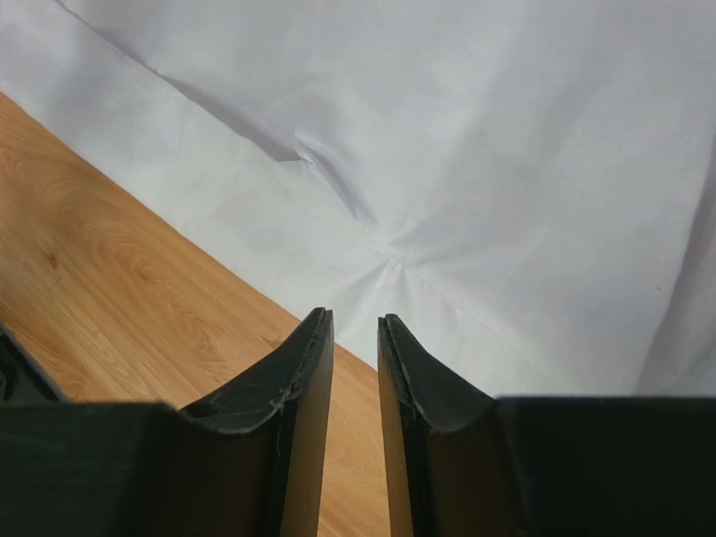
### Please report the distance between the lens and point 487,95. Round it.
0.22 m.

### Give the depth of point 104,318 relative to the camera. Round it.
0.40 m.

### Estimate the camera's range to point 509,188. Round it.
0.22 m.

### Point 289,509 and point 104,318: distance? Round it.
0.39 m.

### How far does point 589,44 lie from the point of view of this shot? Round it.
0.20 m.

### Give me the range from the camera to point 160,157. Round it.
0.33 m.

